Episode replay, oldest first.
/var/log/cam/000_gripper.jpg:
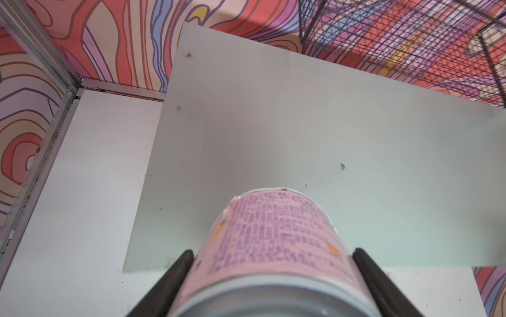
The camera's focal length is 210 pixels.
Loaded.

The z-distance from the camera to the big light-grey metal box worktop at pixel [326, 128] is 8.2 in.
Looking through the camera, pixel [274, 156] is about 7.3 in away.
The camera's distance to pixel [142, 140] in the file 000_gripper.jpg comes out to 20.5 in.
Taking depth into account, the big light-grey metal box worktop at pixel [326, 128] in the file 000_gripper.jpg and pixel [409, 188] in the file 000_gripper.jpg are 4.2 in apart.
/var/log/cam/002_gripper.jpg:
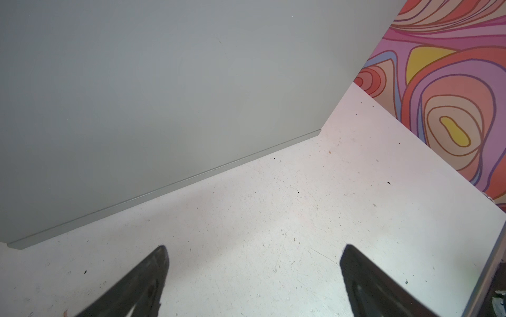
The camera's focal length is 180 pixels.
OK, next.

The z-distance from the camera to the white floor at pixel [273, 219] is 12.1 in.
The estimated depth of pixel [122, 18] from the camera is 4.4 in.
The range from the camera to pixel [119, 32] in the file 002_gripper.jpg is 4.6 in.
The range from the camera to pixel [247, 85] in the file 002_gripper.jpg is 8.2 in.
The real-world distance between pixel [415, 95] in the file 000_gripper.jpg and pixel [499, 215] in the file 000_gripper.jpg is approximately 6.4 in.
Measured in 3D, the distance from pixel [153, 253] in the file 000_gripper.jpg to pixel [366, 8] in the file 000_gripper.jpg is 18.5 in.
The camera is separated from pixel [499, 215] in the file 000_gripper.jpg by 8.8 in.
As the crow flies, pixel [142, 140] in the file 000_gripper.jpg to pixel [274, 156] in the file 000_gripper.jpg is 17.2 in.
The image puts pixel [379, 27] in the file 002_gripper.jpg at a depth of 9.8 in.
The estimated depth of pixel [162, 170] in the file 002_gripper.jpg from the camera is 9.7 in.
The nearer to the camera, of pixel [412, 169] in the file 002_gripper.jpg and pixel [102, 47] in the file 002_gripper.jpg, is pixel [102, 47] in the file 002_gripper.jpg.
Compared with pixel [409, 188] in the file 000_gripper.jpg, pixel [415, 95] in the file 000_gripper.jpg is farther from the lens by 2.0 in.
